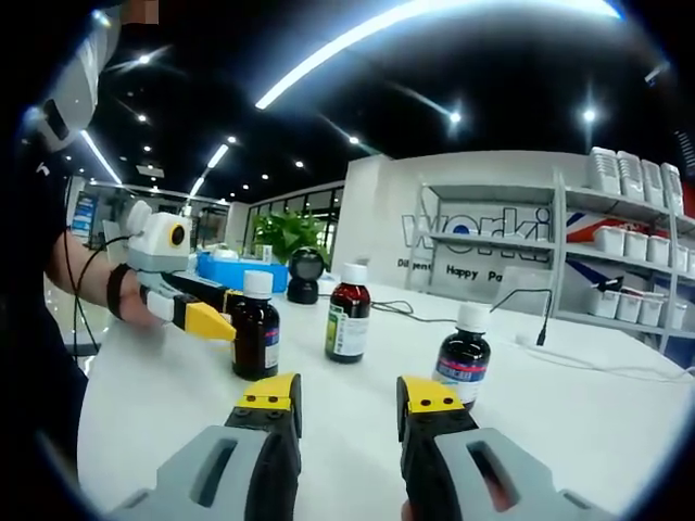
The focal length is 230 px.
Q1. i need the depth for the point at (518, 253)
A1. roughly 2075 millimeters

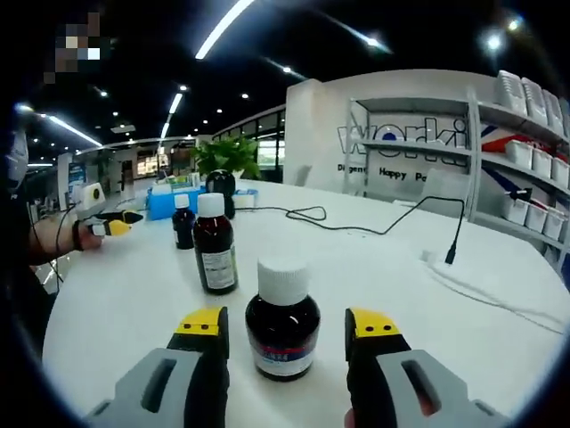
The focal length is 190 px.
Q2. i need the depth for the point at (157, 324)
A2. roughly 134 millimeters

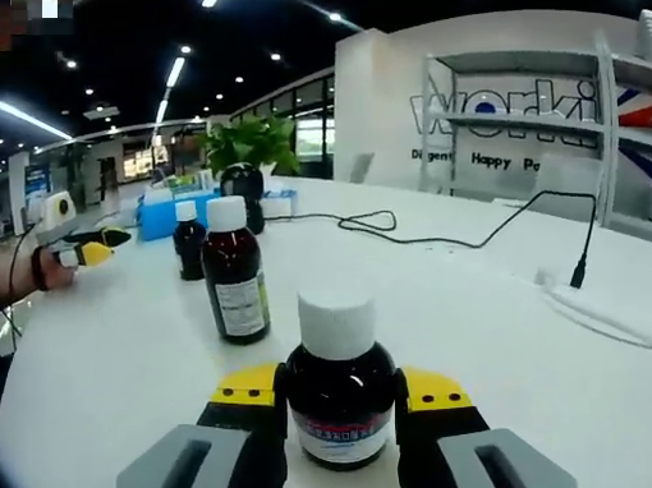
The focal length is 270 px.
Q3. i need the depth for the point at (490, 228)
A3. roughly 521 millimeters

